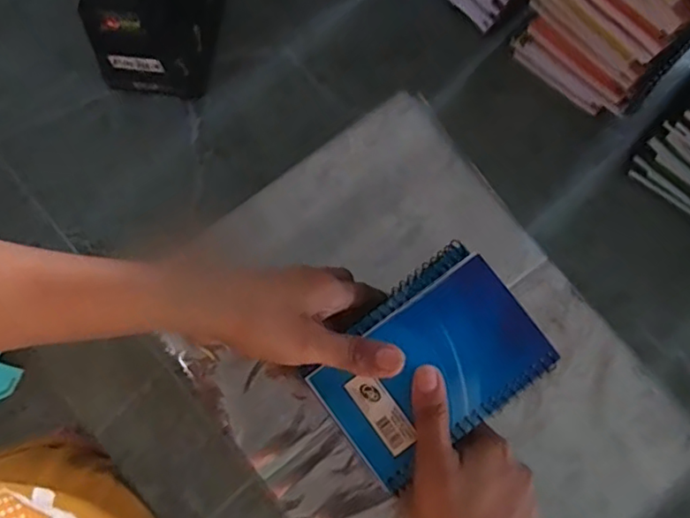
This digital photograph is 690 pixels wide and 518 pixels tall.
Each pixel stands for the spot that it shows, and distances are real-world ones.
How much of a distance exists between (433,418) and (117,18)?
12.67 inches

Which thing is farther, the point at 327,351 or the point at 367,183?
the point at 367,183

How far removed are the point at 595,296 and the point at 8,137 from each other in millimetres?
462

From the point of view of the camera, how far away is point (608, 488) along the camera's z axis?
1.275 ft

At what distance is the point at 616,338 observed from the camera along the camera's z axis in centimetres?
41.8

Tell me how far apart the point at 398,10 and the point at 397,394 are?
32.0cm

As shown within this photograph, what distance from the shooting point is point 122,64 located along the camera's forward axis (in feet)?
1.393

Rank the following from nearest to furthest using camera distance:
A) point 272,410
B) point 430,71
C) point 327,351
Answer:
point 327,351, point 272,410, point 430,71

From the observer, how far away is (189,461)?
1.292 ft

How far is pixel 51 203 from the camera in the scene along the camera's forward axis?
0.439 metres

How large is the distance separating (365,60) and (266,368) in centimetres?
25.5

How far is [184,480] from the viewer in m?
0.389

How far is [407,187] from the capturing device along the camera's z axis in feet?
1.446

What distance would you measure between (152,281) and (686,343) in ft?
1.201

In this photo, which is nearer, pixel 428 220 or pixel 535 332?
pixel 535 332

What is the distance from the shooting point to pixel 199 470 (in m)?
0.392

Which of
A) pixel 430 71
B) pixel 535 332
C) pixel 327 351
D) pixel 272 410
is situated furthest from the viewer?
pixel 430 71

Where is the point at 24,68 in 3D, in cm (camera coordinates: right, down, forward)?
(-25.9, -15.4, 46.9)

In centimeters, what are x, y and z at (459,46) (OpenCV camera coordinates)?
(9.3, -17.3, 47.3)

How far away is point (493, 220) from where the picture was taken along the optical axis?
0.440 meters

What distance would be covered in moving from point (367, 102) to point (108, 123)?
20.3cm

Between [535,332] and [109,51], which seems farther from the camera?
[109,51]

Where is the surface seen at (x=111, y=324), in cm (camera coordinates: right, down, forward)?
(-12.2, 3.4, 30.3)
